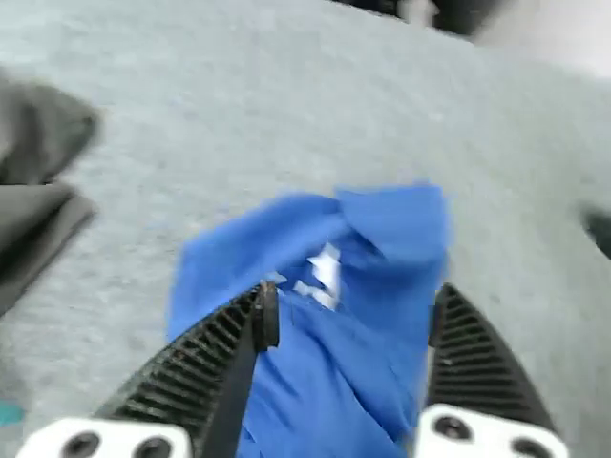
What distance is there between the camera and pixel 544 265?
39.2 centimetres

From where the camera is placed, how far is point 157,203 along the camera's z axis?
338mm

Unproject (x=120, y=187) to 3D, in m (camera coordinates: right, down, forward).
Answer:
(-0.134, -0.027, 0.337)

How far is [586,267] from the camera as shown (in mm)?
401

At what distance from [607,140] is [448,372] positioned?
0.494 metres

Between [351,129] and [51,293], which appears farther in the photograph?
[351,129]

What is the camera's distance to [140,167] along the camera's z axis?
34.5 centimetres

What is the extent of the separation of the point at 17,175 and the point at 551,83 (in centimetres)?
51.7

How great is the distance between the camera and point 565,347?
1.216ft

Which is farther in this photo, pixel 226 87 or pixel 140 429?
pixel 226 87

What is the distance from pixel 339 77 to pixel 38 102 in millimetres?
257

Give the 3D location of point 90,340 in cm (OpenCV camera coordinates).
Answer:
(-14.0, 8.0, 29.9)

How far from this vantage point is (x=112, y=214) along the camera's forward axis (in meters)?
0.329

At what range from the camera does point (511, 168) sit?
42.1 centimetres

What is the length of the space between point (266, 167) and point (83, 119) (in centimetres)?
15.0

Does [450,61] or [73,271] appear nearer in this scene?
[73,271]

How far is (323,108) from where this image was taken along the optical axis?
39.6cm
